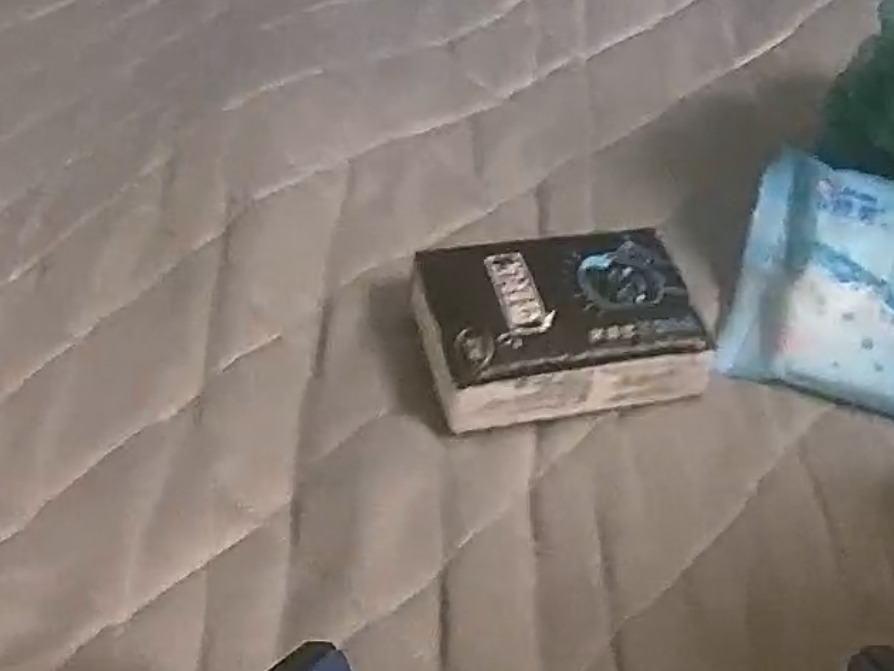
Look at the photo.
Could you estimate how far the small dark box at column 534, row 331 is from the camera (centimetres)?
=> 25.8
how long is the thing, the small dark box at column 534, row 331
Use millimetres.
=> 69
